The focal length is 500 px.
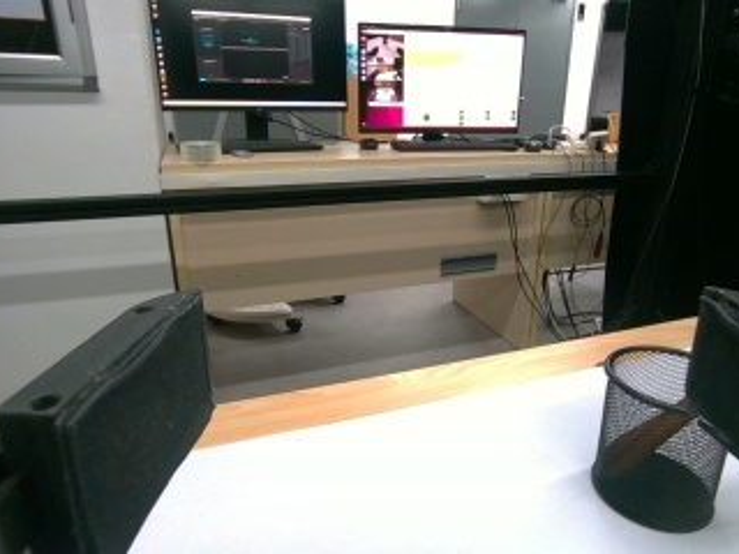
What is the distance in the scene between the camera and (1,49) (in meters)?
1.124

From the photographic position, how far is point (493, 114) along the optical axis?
1.826m

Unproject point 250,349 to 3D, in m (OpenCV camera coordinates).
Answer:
(-0.445, 0.274, 1.911)

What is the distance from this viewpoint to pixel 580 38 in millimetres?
4642

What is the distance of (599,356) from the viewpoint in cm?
59.4

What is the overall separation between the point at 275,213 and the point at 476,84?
35.39 inches

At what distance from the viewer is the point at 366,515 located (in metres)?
0.350

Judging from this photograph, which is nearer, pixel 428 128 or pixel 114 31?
pixel 114 31

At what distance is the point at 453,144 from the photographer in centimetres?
174.1

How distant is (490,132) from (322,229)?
802mm

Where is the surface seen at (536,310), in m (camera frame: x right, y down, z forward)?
(0.610, 0.122, 1.794)

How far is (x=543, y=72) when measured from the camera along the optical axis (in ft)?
15.348

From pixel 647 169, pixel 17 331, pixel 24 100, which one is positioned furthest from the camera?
pixel 647 169

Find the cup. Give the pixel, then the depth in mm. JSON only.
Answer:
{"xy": [657, 453], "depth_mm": 316}

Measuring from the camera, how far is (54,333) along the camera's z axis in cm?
131.5

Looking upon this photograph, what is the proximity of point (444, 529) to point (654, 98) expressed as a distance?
4.654 feet

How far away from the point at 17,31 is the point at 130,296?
25.31 inches

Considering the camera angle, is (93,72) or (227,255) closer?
(93,72)
